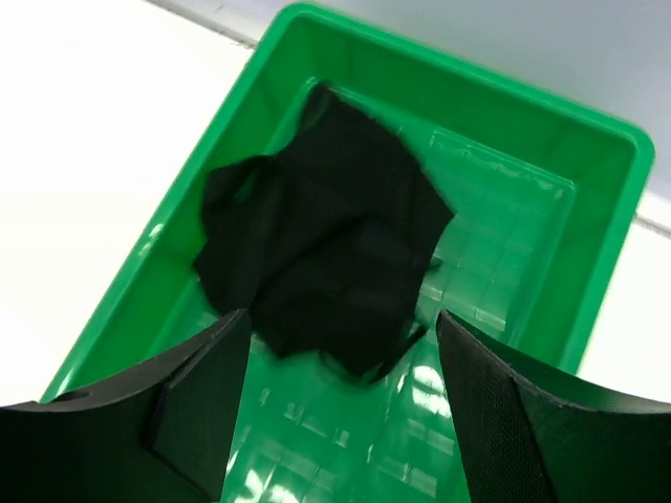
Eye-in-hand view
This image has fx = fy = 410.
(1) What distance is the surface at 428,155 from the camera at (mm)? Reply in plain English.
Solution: The camera is separated from the surface at 428,155 by 302 millimetres.
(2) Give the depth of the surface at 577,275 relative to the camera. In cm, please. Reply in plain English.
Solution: From where the picture was taken, the surface at 577,275 is about 23.7 centimetres away.
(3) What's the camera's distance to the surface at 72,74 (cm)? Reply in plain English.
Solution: In camera coordinates, the surface at 72,74 has a depth of 33.3 centimetres.
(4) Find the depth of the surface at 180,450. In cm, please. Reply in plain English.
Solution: The surface at 180,450 appears at a camera distance of 8.7 centimetres.
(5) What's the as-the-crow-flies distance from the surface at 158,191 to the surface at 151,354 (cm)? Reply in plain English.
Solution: The distance separating the surface at 158,191 and the surface at 151,354 is roughly 12.0 centimetres.
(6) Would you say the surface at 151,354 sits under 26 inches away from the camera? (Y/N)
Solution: Y.
